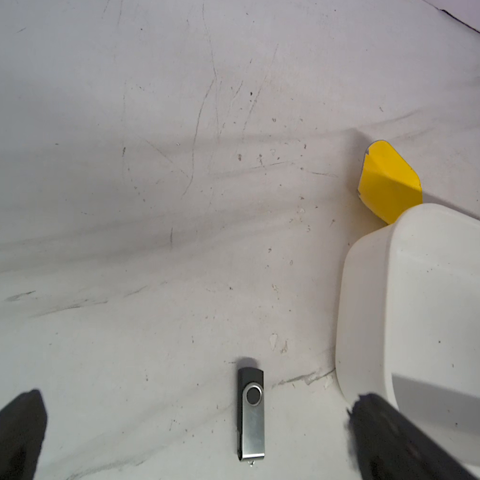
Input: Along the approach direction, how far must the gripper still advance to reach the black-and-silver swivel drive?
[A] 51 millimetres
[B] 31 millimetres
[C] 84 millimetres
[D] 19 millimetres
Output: C
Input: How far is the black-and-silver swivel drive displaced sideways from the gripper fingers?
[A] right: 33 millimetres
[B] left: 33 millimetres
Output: A
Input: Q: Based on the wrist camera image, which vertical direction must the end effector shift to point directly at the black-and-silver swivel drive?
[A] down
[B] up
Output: A
